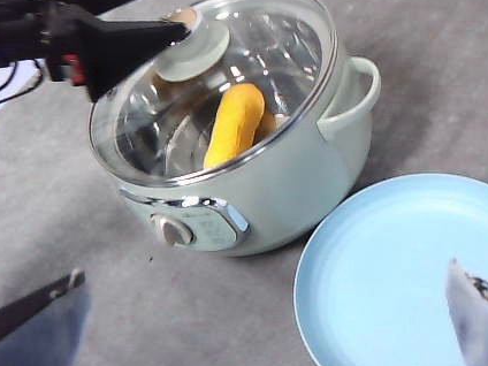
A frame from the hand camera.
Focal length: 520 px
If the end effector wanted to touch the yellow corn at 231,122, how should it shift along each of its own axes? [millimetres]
left by 38 / down by 50 / forward by 364
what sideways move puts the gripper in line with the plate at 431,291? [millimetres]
right by 125
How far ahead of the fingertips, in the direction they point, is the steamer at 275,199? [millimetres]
272
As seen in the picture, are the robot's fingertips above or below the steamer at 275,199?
below
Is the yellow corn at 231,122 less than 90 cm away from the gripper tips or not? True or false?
true
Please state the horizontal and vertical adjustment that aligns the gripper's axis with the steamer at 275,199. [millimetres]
right by 3 / down by 91
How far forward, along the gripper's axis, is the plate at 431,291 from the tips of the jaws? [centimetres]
23.5
